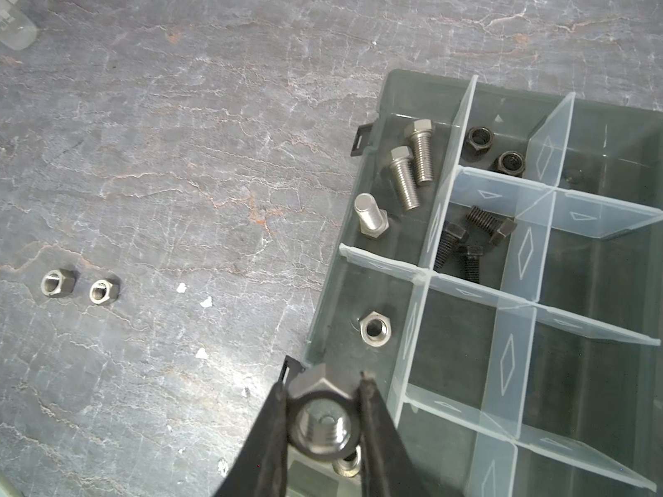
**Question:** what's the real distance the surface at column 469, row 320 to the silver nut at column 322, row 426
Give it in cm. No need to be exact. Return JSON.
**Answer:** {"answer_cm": 17}

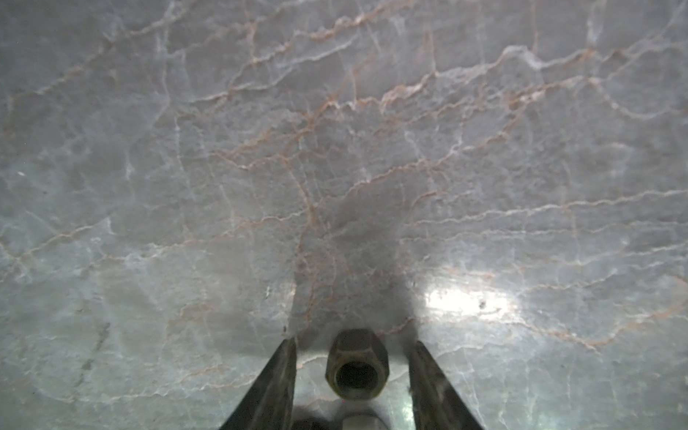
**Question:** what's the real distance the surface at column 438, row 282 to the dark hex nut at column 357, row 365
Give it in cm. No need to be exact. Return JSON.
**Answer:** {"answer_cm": 4}

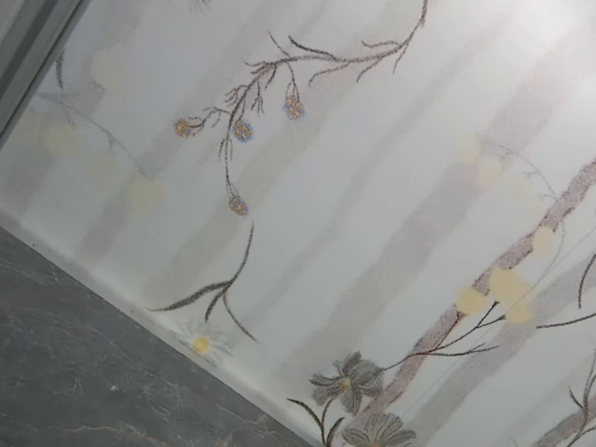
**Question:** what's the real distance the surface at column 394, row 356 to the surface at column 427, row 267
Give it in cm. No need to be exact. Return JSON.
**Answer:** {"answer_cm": 13}

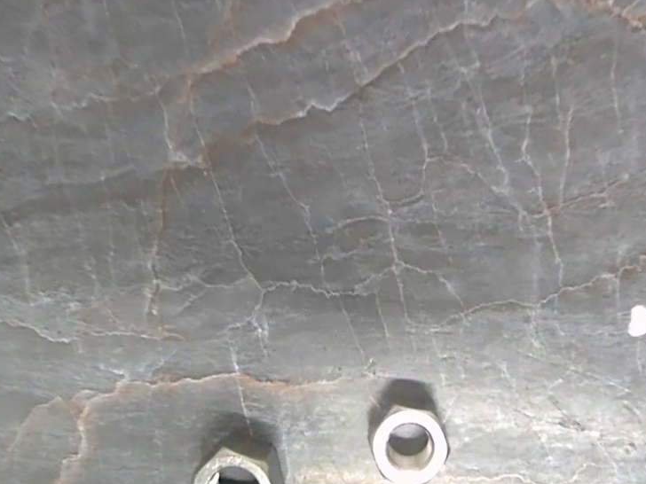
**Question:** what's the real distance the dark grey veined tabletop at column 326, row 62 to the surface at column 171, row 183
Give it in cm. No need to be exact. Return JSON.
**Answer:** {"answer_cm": 5}

